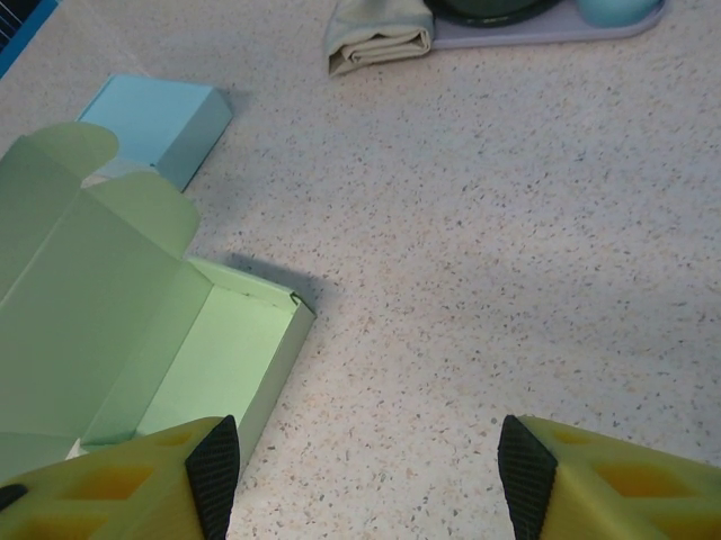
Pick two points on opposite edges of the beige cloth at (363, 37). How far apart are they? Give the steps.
Actual size ≈ 10.0 cm
Endpoints: (325, 37), (432, 37)
Size in pixels = 432 - 325 = 107 px
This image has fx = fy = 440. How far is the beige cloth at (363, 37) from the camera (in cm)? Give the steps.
Distance = focal length * actual size / size in pixels = 440 * 10.0 / 107 = 41.1 cm
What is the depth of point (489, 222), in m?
0.328
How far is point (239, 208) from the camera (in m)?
0.403
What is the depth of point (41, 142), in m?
0.220
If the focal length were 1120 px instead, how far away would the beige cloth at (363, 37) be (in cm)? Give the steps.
Distance = focal length * actual size / size in pixels = 1120 * 10.0 / 107 = 104.7 cm
